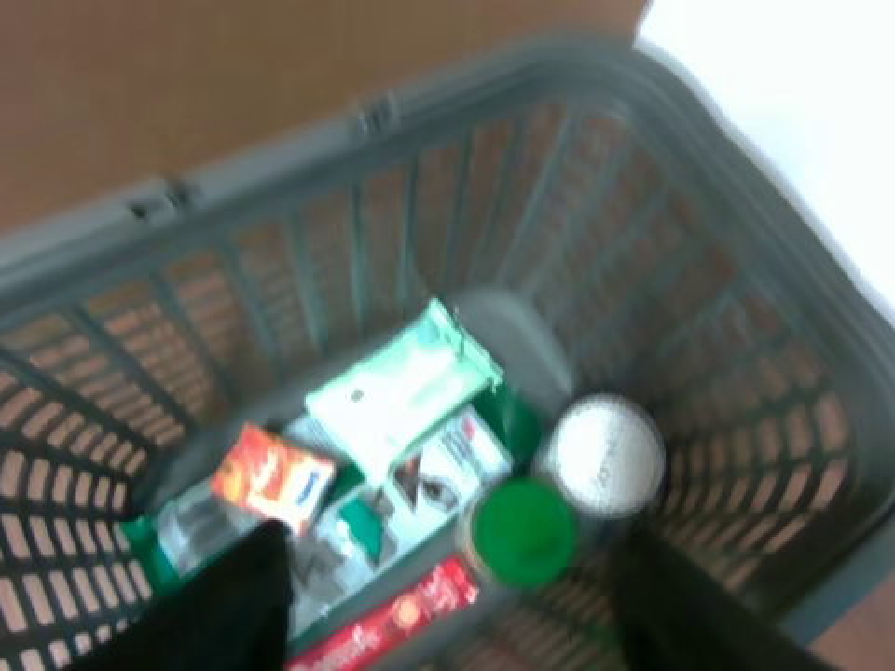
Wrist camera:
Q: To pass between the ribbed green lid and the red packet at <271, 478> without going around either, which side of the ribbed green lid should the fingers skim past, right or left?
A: left
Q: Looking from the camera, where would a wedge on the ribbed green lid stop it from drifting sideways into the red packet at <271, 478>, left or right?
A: left
